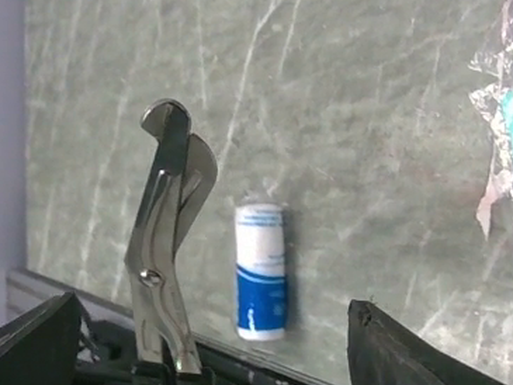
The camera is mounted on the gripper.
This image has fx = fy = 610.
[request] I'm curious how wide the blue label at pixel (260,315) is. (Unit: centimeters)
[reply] 3.0 centimeters.
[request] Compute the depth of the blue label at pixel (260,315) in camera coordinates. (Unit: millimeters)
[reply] 376 millimeters.
